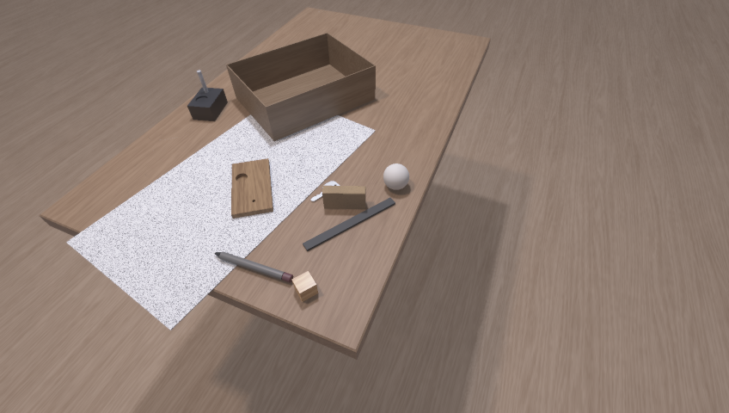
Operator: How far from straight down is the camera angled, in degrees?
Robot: 41
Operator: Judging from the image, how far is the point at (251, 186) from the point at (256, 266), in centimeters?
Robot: 15
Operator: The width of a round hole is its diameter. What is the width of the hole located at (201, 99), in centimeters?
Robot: 2
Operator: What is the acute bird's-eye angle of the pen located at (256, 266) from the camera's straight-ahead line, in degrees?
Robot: 69
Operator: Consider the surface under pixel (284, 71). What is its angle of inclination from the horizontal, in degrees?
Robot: 90
